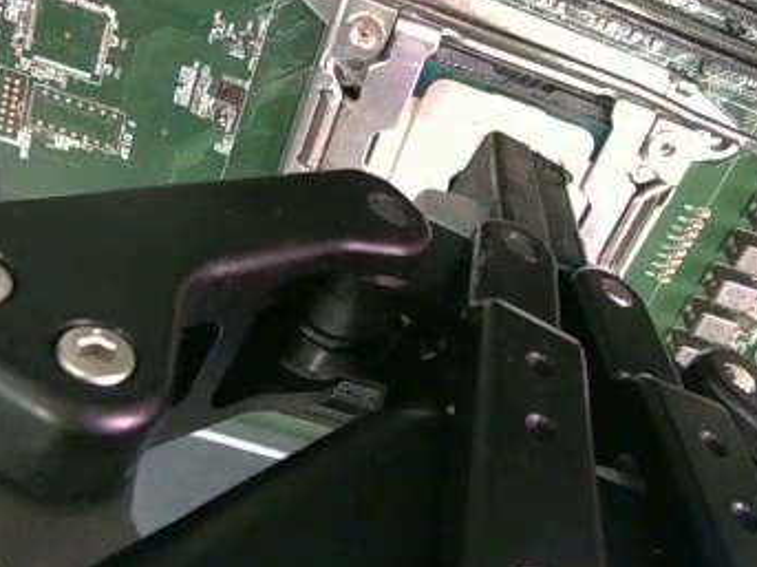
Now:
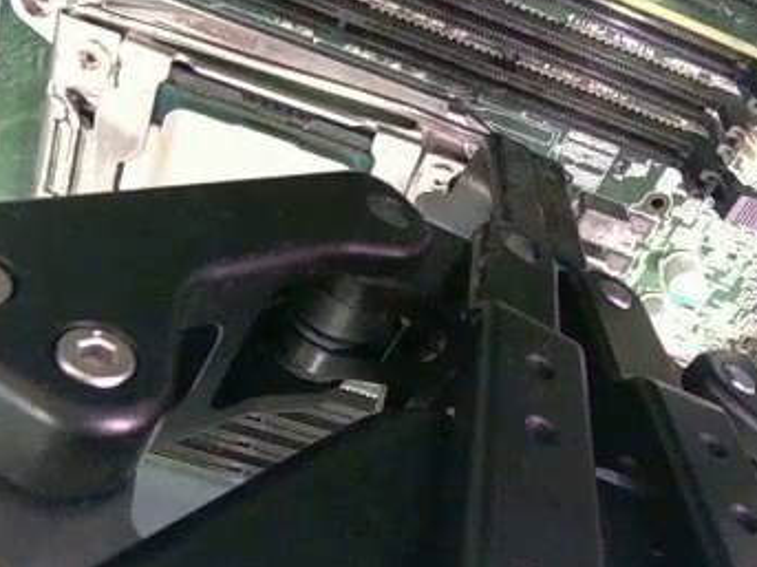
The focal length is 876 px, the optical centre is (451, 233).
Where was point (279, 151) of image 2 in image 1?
[525, 120]
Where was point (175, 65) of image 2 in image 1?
[443, 38]
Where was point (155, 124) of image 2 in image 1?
[416, 96]
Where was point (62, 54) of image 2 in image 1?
[339, 28]
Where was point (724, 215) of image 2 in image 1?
out of view
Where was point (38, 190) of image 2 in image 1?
[292, 162]
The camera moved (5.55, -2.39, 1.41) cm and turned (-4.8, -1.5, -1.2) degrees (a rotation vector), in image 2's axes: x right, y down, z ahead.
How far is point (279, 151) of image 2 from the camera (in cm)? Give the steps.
Same point in image 1: (525, 120)
Lens distortion: small
Corrected for the turn = (525, 120) rotated by (4.8, 1.5, 1.2) degrees = (553, 46)
Disparity in x = 553 - 279 = 274 px
Pixels from centre = 553 - 451 = 102 px
Depth = (focal length * move right - pixels from centre * move ahead) / disparity = (876 * 5.55 - 102 * 1.41) / 274 = (4861.8 - 143.82) / 274 = 4717.98 / 274 = 17.2 cm
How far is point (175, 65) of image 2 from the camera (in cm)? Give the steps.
Same point in image 1: (443, 38)
Lens distortion: small
Corrected for the turn = (443, 38) rotated by (4.8, 1.5, 1.2) degrees = (471, -41)
Disparity in x = 471 - 175 = 296 px
Pixels from centre = 471 - 451 = 20 px
Depth = (focal length * move right - pixels from centre * move ahead) / disparity = (876 * 5.55 - 20 * 1.41) / 296 = (4861.8 - 28.2) / 296 = 4833.6 / 296 = 16.3 cm
